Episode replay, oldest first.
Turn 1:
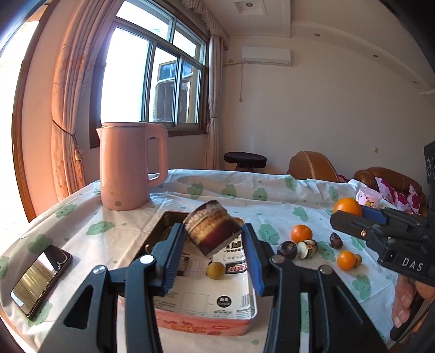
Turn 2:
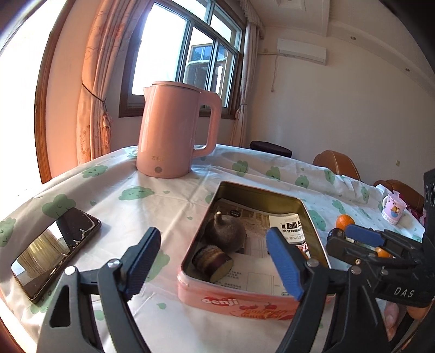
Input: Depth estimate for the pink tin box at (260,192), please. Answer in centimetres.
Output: around 27.7 cm
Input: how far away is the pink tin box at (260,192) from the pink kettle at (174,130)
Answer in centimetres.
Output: around 21.7 cm
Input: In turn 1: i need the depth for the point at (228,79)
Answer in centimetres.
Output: around 232.2 cm
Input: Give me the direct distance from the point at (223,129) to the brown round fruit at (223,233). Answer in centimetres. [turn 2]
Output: around 212.1 cm
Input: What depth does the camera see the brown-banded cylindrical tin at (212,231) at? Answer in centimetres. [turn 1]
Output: around 10.2 cm
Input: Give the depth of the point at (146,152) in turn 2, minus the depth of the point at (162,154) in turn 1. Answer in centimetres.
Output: -6.3 cm
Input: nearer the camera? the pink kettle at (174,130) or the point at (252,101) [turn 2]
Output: the pink kettle at (174,130)
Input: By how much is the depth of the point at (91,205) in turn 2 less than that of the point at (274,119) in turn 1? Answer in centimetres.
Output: 208.3 cm
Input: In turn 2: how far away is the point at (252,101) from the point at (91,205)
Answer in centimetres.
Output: around 269.5 cm
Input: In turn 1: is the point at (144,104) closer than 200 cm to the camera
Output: yes
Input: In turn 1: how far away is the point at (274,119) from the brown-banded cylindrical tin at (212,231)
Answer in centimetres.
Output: around 262.4 cm
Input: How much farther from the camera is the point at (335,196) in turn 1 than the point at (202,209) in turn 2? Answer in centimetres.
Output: 19.2 cm
